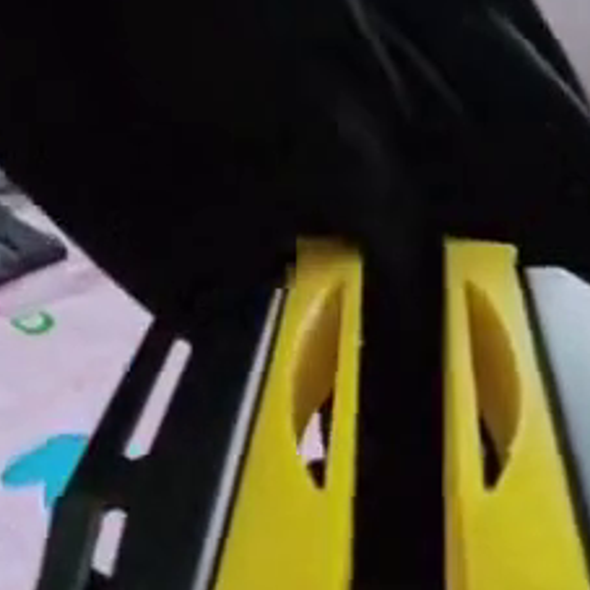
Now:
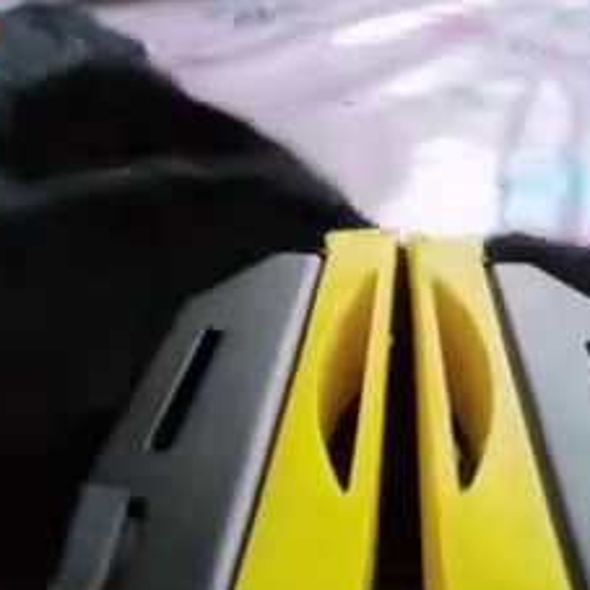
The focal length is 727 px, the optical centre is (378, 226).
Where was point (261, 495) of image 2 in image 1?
moved
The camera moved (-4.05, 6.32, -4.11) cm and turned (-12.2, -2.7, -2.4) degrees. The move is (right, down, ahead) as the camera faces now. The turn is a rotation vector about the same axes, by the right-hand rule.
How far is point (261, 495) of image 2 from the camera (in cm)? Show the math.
In image 1: it moved, so can't triangulate
Estimated depth ≈ 7.4 cm
